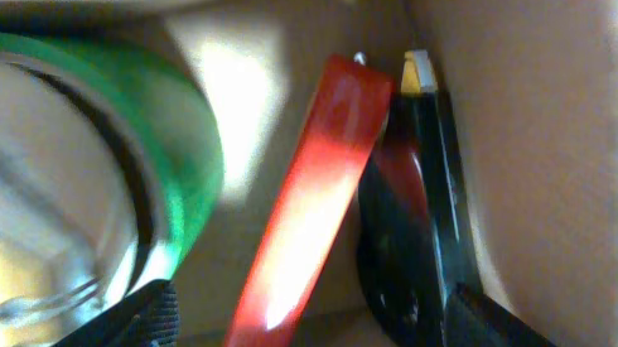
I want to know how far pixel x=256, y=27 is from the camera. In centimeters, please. 14.1 cm
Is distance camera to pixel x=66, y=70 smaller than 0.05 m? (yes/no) No
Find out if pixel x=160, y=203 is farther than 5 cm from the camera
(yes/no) Yes
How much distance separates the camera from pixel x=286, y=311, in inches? 5.0 in
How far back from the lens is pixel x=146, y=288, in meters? 0.089 m
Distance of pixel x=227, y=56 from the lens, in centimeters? 14.4 cm
